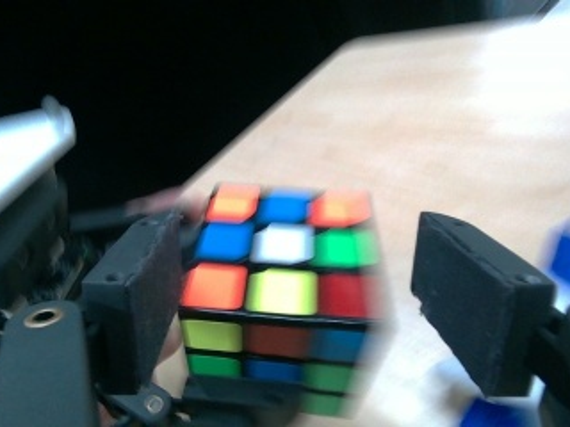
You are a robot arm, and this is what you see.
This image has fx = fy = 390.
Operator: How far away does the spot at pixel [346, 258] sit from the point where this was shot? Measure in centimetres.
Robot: 12.1 cm.
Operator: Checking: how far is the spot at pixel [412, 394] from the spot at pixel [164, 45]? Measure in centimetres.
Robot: 100.1 cm.
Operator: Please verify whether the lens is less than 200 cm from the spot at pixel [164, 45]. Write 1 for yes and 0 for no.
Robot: 1
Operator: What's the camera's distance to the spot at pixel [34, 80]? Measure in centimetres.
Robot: 78.5 cm.
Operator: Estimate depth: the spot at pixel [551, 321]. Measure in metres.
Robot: 0.069 m.
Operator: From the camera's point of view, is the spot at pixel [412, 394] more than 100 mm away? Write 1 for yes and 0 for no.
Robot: 1
